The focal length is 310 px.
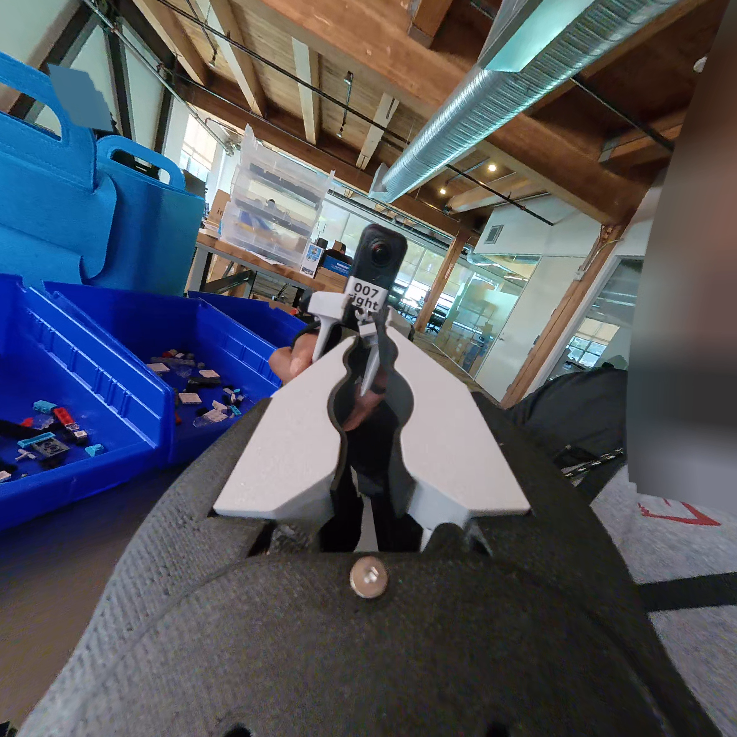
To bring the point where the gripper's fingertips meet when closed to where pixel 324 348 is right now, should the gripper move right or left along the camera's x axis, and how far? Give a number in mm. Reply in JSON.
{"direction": "left", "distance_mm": 27}

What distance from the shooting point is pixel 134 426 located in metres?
0.295

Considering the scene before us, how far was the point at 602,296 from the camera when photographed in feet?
13.112

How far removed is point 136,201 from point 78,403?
11.21 inches

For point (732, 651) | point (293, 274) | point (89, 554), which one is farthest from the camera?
point (293, 274)

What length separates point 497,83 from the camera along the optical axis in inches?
80.11

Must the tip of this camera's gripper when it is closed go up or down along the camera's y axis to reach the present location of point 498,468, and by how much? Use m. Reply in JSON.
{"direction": "down", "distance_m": 0.040}

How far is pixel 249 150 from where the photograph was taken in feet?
4.732

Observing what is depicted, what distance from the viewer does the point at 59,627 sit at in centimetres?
19.3

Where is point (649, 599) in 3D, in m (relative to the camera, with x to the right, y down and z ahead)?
(0.181, 0.149, 0.199)

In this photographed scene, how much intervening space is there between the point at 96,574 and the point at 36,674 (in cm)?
5.7

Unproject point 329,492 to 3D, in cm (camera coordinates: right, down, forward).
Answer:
(-0.9, 2.8, 7.0)

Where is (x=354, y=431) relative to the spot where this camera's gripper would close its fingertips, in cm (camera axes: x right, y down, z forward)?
(-1.5, 8.5, 18.7)

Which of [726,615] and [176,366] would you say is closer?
[726,615]

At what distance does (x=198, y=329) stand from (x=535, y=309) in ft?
17.149

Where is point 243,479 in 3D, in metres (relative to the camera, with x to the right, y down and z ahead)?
(-0.028, 0.025, 0.070)

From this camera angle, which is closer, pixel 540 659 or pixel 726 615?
pixel 540 659

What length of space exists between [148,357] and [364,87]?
18.067ft

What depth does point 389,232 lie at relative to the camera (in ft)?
0.915

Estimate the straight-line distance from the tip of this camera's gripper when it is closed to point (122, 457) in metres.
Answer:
0.250

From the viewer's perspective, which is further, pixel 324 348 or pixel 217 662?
pixel 324 348

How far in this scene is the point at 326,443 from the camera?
0.079m

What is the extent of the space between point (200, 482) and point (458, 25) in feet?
14.409

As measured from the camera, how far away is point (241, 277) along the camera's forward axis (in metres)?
2.587

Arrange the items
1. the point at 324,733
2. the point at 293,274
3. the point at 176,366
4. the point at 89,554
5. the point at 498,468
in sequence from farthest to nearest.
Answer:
the point at 293,274 → the point at 176,366 → the point at 89,554 → the point at 498,468 → the point at 324,733

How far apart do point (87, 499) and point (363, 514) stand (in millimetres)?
274

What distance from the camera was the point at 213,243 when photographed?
1.450m
